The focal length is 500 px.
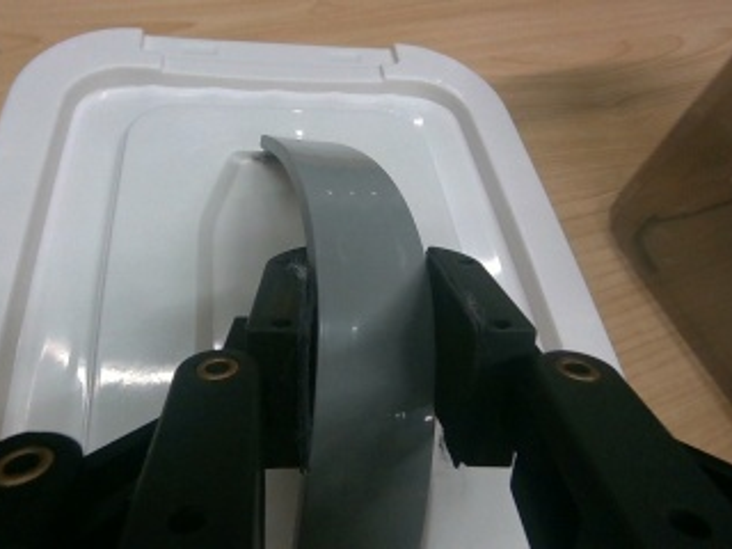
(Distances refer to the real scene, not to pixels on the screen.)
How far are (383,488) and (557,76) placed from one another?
0.870 ft

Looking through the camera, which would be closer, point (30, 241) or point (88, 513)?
point (88, 513)

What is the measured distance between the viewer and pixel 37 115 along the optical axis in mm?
178

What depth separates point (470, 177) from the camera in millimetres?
223

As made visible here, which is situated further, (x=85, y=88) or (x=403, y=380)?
(x=85, y=88)

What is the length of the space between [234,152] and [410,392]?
145 millimetres

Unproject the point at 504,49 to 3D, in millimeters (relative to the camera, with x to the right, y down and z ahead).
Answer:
(77, -127, 287)

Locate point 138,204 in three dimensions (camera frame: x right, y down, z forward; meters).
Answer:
(-0.085, -0.026, 0.178)

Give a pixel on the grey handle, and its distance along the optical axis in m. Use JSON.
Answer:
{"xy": [353, 250], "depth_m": 0.095}

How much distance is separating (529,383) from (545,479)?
0.013 meters

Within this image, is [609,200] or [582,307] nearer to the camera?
[582,307]

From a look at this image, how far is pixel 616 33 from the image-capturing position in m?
0.318

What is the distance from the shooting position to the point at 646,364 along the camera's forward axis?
19.9cm

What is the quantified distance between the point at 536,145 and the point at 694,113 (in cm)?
6.8

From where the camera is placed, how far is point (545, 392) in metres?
0.071

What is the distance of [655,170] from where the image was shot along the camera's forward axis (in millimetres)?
210

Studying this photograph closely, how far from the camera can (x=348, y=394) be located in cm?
8.4

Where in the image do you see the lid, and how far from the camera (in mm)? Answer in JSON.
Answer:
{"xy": [56, 241], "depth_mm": 164}

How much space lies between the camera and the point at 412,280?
9.7cm
